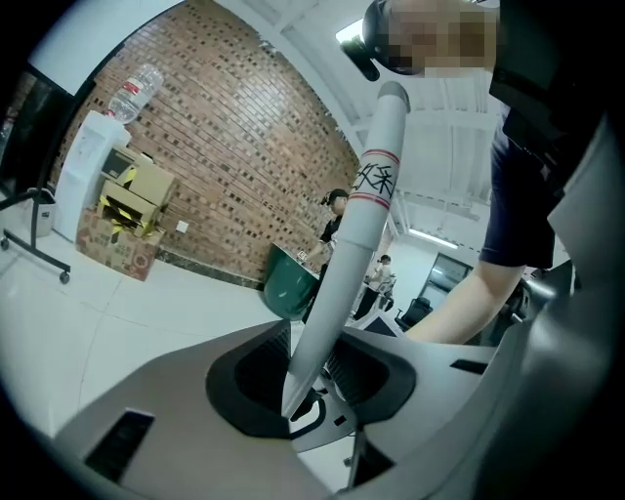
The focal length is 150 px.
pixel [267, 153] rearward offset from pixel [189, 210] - 0.25m
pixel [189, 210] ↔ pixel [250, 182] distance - 0.63m
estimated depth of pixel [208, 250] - 1.33m
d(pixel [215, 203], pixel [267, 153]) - 0.72m
